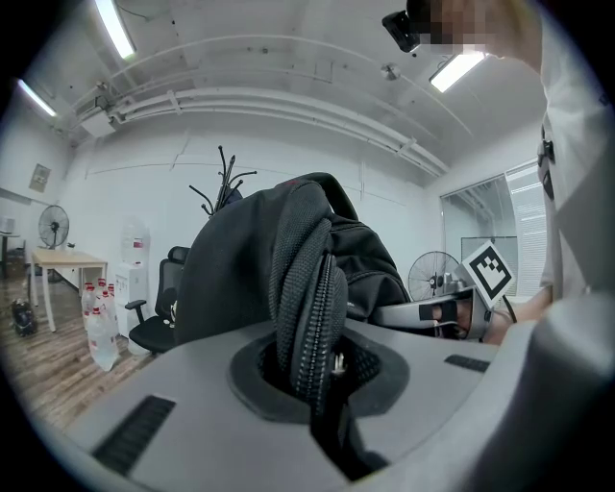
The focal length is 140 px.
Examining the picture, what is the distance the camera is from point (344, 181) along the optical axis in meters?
1.751

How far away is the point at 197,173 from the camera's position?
1319 mm

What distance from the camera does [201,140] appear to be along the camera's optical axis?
1.348 meters

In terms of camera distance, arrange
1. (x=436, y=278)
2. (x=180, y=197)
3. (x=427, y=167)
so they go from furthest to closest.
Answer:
(x=427, y=167) → (x=436, y=278) → (x=180, y=197)

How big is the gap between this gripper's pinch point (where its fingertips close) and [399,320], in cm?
10.3

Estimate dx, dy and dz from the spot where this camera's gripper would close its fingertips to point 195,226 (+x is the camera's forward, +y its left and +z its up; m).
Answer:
(1.173, 1.215, 0.249)

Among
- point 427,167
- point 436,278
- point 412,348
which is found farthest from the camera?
point 427,167

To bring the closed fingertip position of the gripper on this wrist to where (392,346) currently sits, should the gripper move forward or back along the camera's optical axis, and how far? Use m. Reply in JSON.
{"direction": "back", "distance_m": 0.051}

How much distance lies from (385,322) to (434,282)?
2.056 metres

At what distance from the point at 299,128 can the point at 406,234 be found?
2.181 meters

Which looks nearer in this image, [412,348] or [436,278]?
[412,348]

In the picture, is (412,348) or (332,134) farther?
(332,134)

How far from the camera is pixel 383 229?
1.822 metres

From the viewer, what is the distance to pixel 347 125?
1.341 m

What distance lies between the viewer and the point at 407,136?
5.467 feet

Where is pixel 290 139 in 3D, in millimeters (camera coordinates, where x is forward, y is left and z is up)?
(1636, 257, 1371)

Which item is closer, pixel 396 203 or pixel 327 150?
pixel 327 150

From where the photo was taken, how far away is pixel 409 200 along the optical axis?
6.611 ft

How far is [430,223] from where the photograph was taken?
6.378ft

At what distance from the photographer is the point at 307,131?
1713mm

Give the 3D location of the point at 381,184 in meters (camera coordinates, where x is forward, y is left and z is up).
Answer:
(1.898, -1.028, 0.888)

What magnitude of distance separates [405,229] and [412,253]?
38.1 centimetres

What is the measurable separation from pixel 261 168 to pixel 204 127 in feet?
3.723

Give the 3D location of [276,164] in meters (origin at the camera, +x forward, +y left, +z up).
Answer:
(1.556, 0.402, 0.945)

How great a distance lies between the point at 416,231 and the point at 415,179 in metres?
0.994

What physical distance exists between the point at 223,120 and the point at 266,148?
841 millimetres

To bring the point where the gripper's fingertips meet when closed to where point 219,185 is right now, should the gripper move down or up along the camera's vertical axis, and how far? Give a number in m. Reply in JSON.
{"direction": "up", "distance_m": 0.703}
